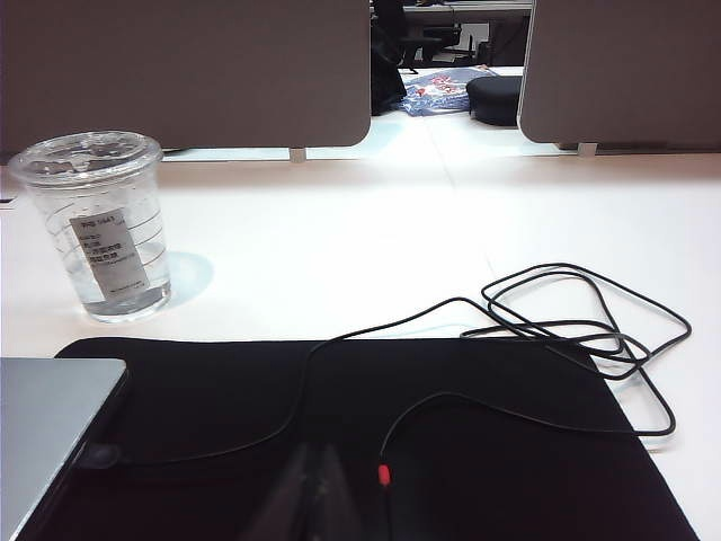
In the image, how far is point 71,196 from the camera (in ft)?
1.06

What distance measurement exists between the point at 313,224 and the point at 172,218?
6.02 inches

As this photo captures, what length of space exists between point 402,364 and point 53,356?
0.24 metres

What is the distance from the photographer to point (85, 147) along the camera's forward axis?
353 mm

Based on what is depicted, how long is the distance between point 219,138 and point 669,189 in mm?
549

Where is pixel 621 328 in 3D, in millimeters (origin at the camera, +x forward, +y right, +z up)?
(367, 181, -42)

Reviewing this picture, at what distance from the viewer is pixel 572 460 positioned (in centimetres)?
26.1

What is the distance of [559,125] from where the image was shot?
0.65 metres

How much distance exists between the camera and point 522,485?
249mm

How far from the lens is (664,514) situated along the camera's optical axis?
0.23m

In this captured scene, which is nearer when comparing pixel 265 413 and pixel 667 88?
pixel 265 413

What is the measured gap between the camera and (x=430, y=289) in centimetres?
41.5

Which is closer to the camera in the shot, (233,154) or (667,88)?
(667,88)

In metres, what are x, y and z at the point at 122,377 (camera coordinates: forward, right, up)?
(0.298, -0.142, -0.063)

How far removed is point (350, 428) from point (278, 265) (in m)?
0.21

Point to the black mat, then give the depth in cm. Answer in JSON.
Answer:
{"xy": [451, 451], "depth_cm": 26.7}

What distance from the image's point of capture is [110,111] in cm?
64.8

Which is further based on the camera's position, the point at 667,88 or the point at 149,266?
the point at 667,88
